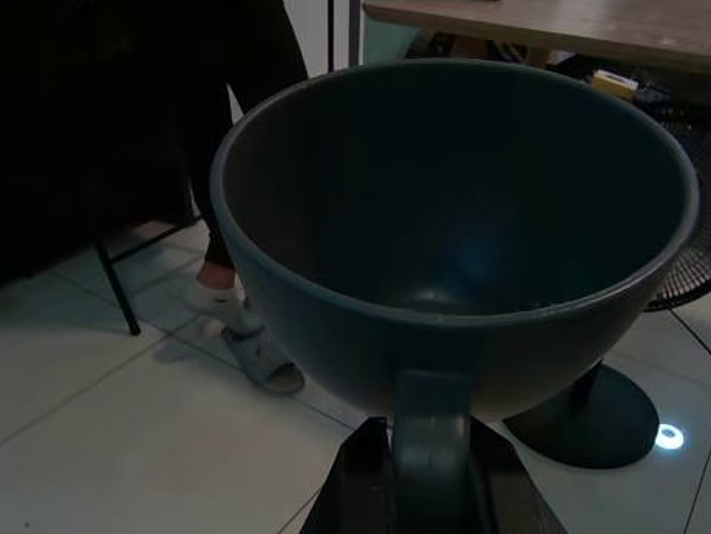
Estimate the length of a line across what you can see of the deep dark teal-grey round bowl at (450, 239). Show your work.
Physical size ≈ 6.9 cm
Edge pixels: (220, 224), (678, 254)
Size in pixels = √((678 − 220)² + (254 − 224)²) = 459 px
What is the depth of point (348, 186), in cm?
15.2
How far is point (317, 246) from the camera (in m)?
0.157
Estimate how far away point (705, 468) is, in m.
1.104
